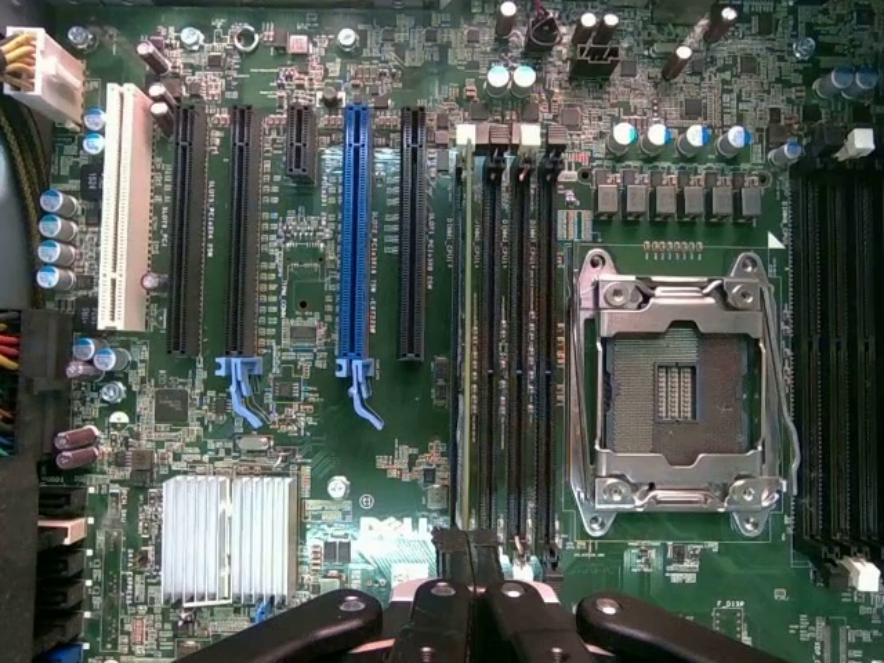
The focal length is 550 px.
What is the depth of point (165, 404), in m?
0.20
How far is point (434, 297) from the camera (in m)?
0.20
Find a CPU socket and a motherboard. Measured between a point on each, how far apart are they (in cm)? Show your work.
CPU socket: at (680, 420), depth ≈ 19.4 cm
Motherboard: at (499, 270), depth ≈ 19.7 cm
Difference in the image plane ≈ 8.4 cm
Depth difference = 19.7 - 19.4 = 0.3 cm
Straight-line distance = √(difference in the image plane² + depth difference²) = √(8.4² + 0.3²) = 8.4 cm
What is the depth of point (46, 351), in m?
0.18
